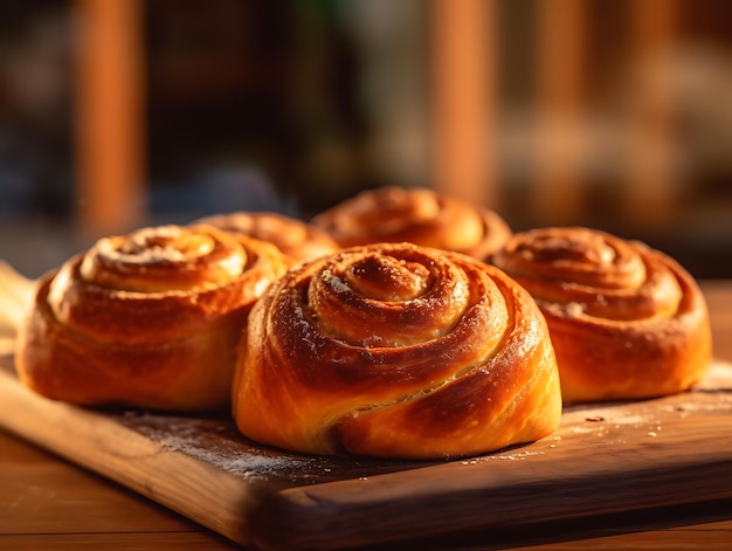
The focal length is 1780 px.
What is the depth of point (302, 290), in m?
0.583
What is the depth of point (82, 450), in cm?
59.1
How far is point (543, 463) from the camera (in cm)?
53.7
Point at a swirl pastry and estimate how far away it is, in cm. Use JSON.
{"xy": [396, 358], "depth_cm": 54.5}
